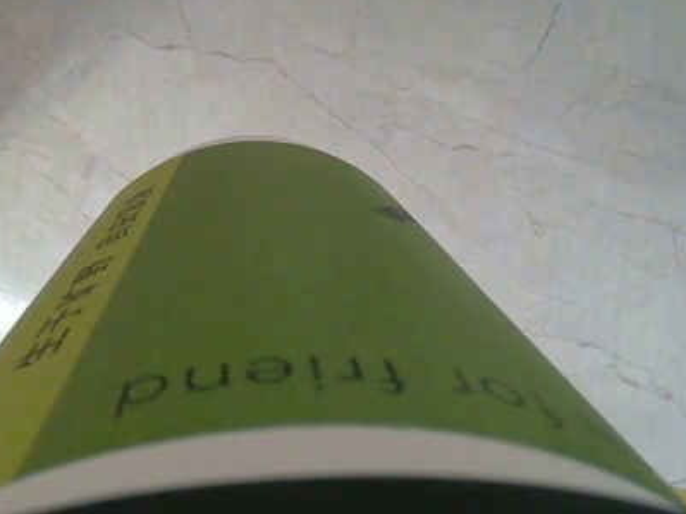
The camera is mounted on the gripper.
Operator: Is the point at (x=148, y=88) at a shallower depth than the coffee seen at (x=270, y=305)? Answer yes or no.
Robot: no
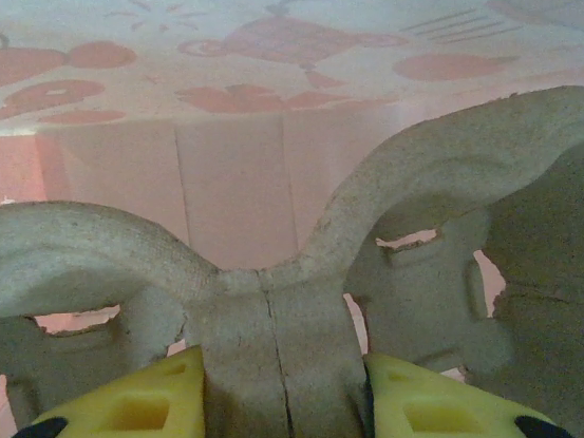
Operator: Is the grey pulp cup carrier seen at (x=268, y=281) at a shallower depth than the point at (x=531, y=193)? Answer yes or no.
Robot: yes
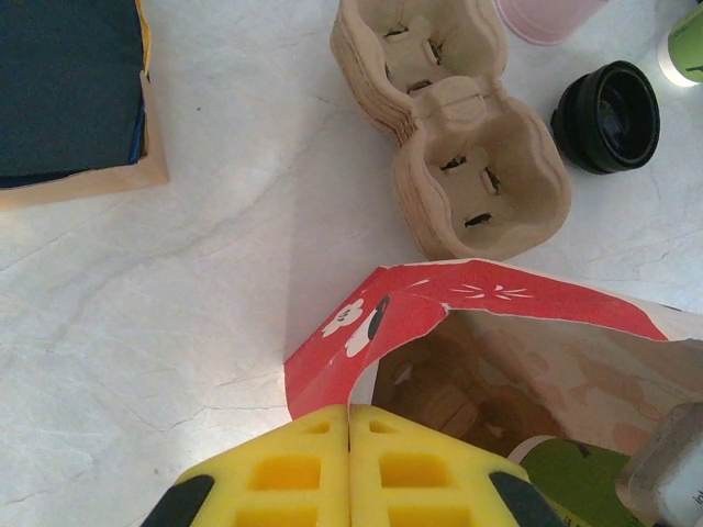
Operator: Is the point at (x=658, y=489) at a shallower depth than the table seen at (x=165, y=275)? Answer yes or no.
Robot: yes
